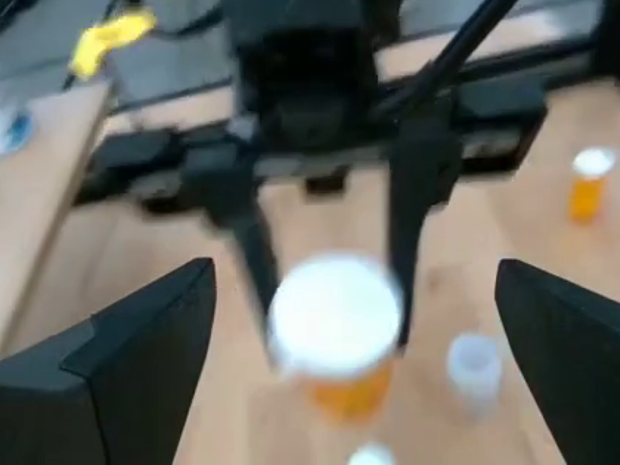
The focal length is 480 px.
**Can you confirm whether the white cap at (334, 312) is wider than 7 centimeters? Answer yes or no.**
no

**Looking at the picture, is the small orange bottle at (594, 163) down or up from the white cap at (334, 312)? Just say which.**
up

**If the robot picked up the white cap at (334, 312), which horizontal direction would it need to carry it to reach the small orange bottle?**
right

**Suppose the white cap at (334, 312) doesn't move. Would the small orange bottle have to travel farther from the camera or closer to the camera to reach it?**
closer

